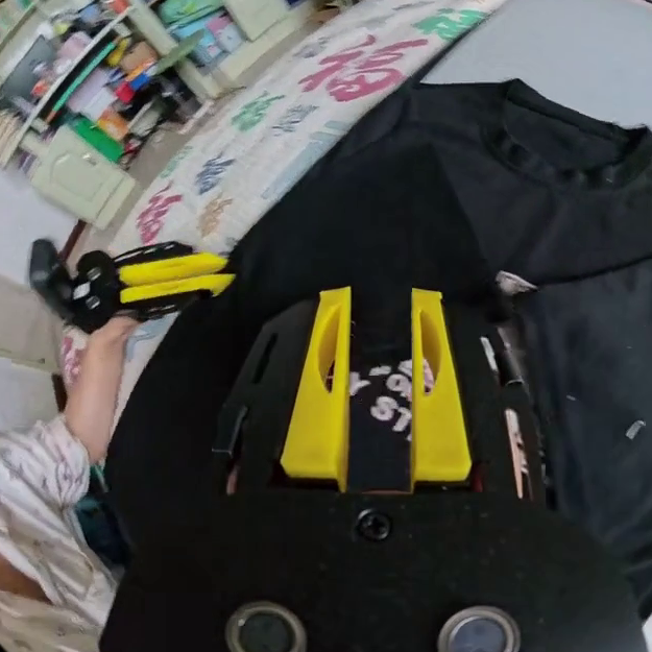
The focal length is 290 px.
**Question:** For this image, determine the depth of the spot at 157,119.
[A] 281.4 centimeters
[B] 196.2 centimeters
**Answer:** [A]

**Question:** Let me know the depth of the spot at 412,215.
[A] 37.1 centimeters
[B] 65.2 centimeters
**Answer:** [A]

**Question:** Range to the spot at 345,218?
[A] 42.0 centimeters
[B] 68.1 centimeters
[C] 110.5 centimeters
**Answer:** [A]

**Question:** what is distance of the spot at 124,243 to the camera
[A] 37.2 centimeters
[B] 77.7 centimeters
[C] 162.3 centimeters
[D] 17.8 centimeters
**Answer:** [B]

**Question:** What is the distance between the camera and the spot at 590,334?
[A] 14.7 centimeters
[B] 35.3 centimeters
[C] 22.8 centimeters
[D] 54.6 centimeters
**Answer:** [C]

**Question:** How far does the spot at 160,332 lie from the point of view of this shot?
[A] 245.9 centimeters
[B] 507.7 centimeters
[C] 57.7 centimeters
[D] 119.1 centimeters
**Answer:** [C]

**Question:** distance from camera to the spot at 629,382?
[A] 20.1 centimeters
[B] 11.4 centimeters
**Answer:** [A]

